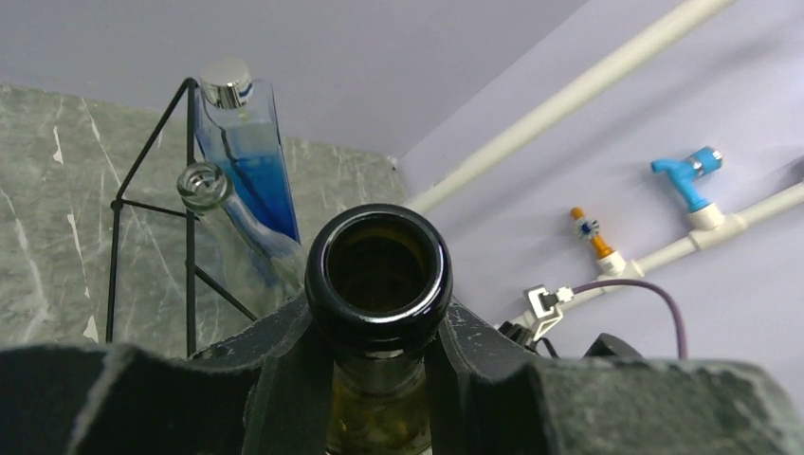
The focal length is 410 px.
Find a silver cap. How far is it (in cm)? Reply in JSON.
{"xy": [225, 76], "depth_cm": 27.9}
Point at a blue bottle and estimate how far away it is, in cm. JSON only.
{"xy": [235, 109], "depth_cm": 29.4}
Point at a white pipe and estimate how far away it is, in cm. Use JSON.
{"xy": [612, 71], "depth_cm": 34.3}
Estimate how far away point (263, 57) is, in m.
0.55
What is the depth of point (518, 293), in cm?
80.8
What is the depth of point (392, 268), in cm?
11.2
